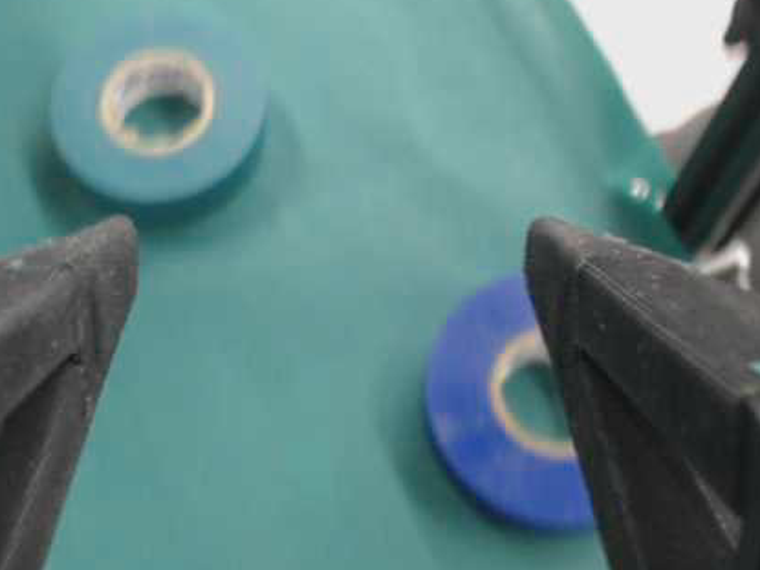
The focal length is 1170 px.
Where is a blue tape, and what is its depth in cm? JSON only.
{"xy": [526, 477], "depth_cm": 33.5}
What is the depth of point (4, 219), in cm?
39.2
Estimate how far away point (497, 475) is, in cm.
33.5
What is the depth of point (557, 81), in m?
0.418
